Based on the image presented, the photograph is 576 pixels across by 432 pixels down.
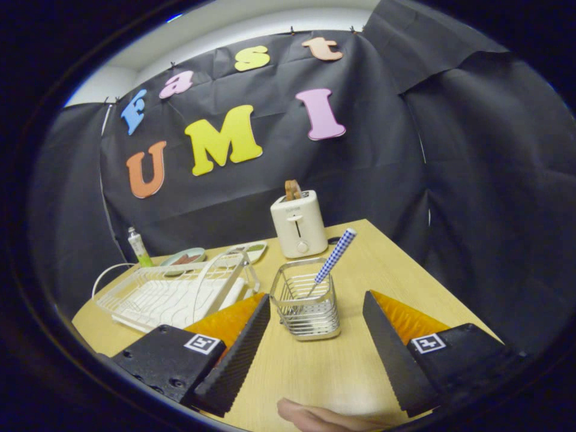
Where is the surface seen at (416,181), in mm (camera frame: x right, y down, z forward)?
(563, -184, 709)

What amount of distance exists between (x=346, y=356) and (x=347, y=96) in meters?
1.00

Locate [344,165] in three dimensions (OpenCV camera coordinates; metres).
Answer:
(0.230, -0.242, 0.758)

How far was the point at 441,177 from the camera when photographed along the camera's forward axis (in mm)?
596

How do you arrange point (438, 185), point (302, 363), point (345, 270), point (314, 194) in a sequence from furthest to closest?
point (438, 185) > point (314, 194) > point (345, 270) > point (302, 363)

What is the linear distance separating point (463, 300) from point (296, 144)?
1.08m

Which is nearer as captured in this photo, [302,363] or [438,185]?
[302,363]

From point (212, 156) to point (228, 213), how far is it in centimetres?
30.3

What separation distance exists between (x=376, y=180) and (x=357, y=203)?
0.14 m

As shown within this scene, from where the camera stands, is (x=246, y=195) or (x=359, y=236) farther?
(x=246, y=195)

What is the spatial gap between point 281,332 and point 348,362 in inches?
4.54

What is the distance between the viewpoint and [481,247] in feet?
1.34

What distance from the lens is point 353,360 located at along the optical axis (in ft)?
0.48

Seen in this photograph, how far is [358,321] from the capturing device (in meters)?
0.21

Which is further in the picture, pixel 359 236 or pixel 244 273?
pixel 359 236

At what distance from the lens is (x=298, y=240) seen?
474mm

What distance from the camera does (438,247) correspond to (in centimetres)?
68.5

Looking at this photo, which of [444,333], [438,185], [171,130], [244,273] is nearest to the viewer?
[444,333]

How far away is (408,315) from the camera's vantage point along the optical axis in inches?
3.38

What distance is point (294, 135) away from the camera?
74.9 cm

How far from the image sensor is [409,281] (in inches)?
9.91

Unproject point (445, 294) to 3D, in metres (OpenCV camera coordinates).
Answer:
(0.218, 0.131, 0.182)

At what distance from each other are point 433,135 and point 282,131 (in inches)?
25.38
